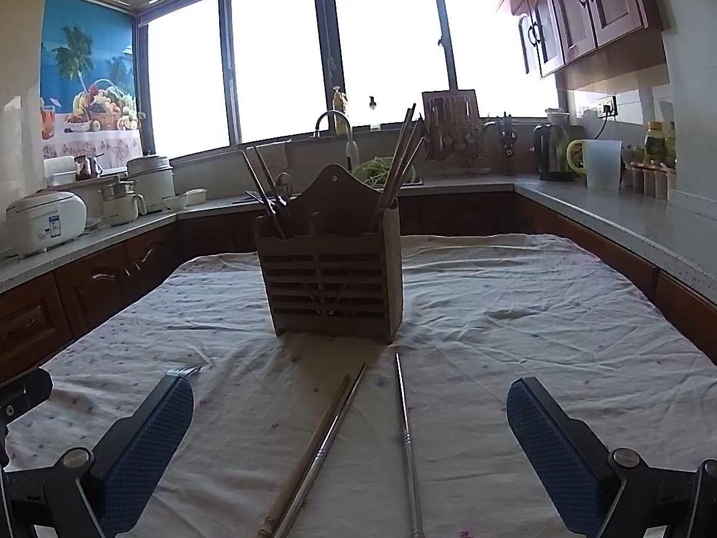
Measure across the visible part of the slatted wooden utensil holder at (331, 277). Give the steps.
True size: about 19.1 cm
Opposite edges: (325, 168), (331, 334)
Size in pixels = sqrt((331 - 325)^2 + (334 - 168)^2) = 166 px
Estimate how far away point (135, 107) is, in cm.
210.7
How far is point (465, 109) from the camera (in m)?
1.60
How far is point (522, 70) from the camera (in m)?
1.67
